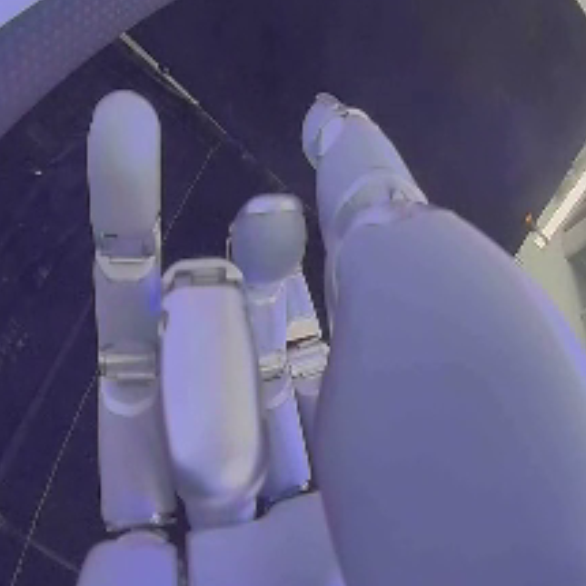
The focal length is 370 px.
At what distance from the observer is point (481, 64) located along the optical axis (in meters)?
0.865

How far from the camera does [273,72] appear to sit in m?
0.910

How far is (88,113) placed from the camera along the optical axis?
2.532 ft

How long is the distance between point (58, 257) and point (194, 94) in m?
0.481

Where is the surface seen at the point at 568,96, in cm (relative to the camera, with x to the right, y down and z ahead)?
(85.1, -50.4, 87.3)

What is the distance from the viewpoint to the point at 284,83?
922 mm

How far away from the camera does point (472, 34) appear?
0.832 metres

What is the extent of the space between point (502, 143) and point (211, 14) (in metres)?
0.888

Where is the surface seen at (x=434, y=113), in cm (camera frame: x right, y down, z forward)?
(38.8, -41.0, 93.3)

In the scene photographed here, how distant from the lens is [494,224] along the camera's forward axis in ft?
3.489

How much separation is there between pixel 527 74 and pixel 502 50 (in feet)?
0.350

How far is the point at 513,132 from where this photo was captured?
0.938 metres

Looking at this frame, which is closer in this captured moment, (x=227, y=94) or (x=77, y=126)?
(x=77, y=126)

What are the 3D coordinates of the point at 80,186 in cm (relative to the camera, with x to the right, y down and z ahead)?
(-48.2, -17.8, 75.6)

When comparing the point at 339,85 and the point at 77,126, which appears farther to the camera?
the point at 339,85

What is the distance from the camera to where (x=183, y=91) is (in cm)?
92.8

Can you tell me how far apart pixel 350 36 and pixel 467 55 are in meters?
0.337

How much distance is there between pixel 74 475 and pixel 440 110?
44.55 inches

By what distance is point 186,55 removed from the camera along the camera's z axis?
88.5 cm

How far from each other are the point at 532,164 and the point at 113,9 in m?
1.163
